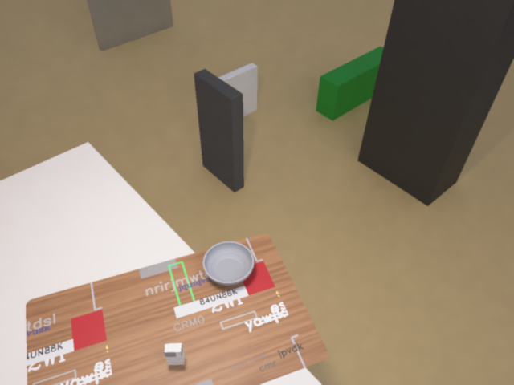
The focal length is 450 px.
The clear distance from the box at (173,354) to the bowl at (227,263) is 155 mm.
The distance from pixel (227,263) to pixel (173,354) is 247 mm.
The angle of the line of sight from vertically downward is 44°.
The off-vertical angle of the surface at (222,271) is 90°.
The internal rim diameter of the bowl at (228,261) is 102 mm.
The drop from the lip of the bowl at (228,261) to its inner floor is 29 mm.
